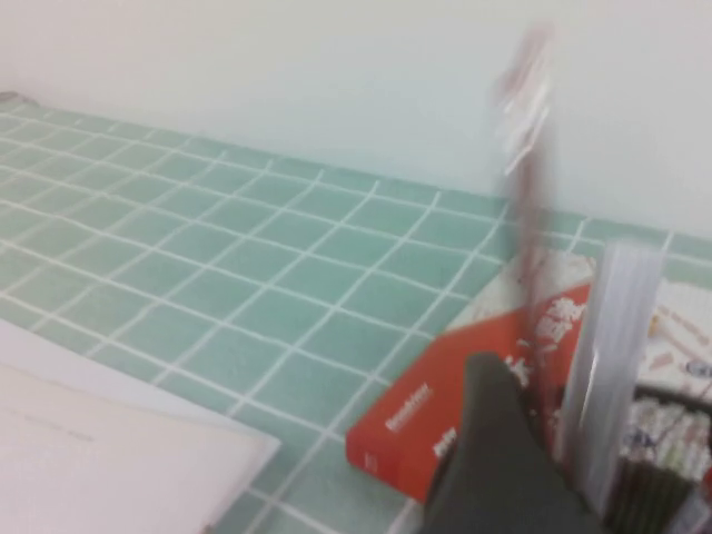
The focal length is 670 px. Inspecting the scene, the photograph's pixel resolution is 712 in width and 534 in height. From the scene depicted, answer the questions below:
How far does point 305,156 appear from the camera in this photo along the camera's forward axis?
558mm

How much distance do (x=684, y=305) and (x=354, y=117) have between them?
0.873ft

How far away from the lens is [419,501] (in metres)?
0.05

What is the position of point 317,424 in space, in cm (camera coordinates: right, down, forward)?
(-1.4, 7.3, 32.7)

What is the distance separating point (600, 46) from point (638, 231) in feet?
0.40

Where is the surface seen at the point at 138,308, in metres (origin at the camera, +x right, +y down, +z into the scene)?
(-0.127, 0.021, 0.412)

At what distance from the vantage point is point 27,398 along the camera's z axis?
354mm

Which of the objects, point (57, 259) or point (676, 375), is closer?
point (676, 375)

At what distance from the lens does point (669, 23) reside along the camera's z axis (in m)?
0.37

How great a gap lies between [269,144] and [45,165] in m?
0.21

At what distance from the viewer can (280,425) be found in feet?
1.08

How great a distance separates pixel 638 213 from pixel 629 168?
0.105ft

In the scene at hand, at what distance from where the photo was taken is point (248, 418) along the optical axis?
33.5 centimetres

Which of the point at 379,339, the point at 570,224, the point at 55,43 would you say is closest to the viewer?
the point at 379,339

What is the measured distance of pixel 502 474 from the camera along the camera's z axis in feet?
0.15

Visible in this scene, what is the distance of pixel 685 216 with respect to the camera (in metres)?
0.43

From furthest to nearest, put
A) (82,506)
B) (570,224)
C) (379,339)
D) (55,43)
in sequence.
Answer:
(55,43) > (570,224) > (379,339) > (82,506)

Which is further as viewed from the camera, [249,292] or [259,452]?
[249,292]

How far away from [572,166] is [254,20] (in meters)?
0.26

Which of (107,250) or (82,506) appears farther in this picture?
(107,250)

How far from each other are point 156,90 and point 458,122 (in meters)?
0.28

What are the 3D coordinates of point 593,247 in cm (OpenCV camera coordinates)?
(15.8, -1.7, 43.3)

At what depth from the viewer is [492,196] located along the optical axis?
49.1 centimetres
